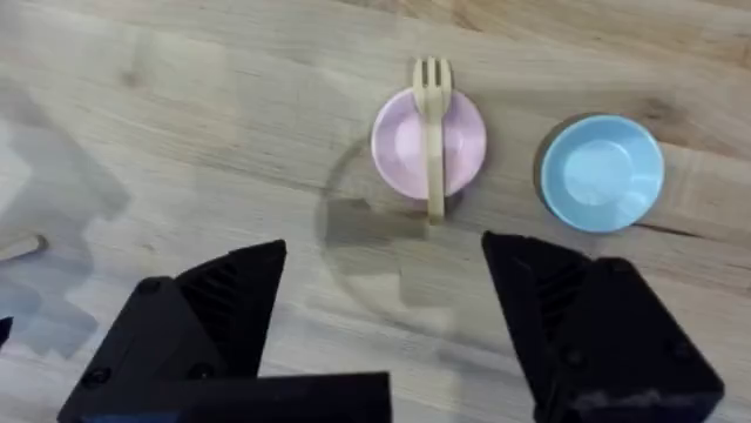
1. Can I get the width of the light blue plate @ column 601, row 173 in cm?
Around 8.4 cm
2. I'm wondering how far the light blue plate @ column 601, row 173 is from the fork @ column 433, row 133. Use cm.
Around 11.8 cm
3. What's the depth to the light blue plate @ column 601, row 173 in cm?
Around 29.4 cm
